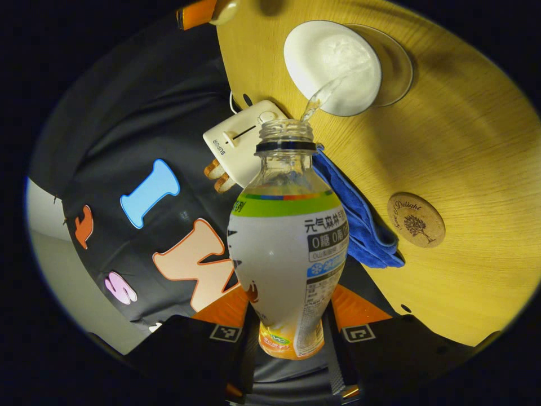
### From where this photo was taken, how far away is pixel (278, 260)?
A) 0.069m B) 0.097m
A

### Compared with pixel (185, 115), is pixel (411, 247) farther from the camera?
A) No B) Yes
A

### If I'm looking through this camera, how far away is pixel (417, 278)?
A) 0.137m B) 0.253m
B

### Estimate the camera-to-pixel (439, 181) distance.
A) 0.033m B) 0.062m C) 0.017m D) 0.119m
D

